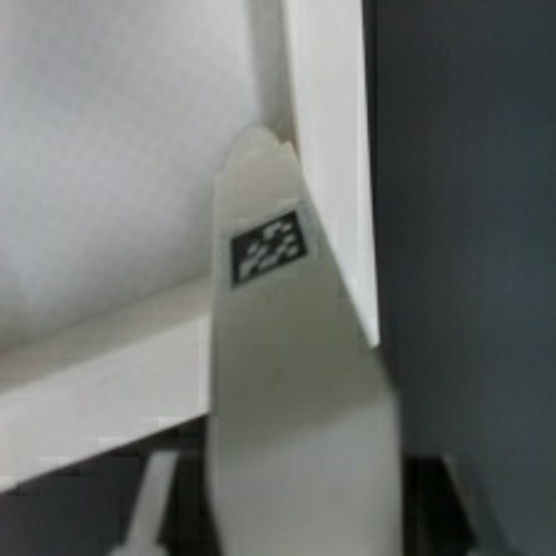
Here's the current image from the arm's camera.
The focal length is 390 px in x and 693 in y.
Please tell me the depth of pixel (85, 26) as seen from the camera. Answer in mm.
164 mm
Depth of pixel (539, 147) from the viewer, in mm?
193 mm
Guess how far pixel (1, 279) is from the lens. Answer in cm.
18.6 cm
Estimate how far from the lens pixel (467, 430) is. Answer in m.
0.231 m
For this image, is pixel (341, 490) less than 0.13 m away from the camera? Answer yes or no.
Yes
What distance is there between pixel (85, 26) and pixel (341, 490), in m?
0.152 m
